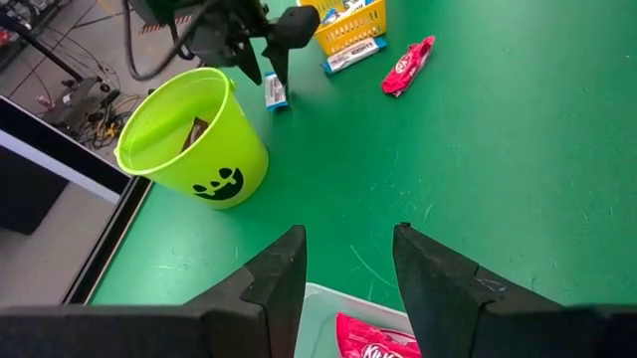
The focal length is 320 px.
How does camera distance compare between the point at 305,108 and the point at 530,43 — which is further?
the point at 305,108

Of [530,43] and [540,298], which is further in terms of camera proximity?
[530,43]

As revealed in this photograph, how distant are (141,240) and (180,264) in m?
0.090

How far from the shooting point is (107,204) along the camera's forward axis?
2.036 meters

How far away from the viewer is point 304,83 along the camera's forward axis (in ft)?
1.561

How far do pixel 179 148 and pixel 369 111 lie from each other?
25.3cm

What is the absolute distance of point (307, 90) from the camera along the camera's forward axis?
1.527ft

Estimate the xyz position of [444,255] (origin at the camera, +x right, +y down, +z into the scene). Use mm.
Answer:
(31, 18, 81)

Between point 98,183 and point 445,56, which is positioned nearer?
point 445,56

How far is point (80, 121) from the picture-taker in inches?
113.13

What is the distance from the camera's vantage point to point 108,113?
107.95 inches

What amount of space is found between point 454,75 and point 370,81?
0.103 m

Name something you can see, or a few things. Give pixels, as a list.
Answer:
- brown bar (194, 129)

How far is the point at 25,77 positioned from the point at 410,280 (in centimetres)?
510.4

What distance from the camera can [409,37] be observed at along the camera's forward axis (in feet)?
1.448

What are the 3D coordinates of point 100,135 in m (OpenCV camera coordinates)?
(-1.807, -0.381, 2.609)

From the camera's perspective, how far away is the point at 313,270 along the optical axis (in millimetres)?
319

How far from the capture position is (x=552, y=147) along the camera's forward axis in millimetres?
291
